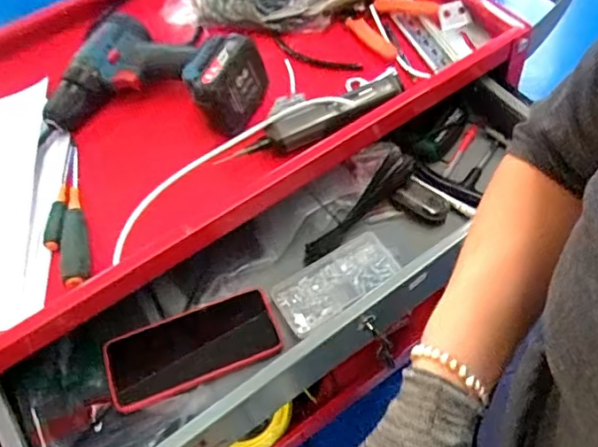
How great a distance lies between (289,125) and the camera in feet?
1.93

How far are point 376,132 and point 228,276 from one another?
224 mm

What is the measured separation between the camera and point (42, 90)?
70.4cm

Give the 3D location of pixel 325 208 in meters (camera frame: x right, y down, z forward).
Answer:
(0.032, -0.016, 0.615)

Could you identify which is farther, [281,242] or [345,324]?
[281,242]

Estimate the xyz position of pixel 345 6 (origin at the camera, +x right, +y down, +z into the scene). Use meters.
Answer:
(0.063, -0.274, 0.711)

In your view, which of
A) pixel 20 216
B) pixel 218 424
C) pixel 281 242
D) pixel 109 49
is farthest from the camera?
pixel 20 216

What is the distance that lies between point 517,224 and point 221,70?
362 mm

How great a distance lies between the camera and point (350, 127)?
22.33 inches

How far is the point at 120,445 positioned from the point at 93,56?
0.42m

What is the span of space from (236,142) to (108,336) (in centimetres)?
23.9

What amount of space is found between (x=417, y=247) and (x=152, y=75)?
0.36 m

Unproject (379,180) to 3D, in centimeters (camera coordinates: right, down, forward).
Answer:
(9.4, -4.9, 62.8)

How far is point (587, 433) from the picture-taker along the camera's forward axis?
18.9cm

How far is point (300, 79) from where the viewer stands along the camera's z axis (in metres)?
0.68

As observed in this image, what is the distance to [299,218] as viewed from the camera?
61.5cm

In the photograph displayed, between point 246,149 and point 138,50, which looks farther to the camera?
point 138,50

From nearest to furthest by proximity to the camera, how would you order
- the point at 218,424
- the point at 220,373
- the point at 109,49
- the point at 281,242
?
the point at 218,424
the point at 220,373
the point at 281,242
the point at 109,49

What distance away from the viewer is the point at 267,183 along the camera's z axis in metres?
0.55

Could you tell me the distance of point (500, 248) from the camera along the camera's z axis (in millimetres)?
331

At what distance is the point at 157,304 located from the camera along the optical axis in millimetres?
588

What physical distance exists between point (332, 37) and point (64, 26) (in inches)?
15.18

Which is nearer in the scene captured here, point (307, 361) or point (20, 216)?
point (307, 361)
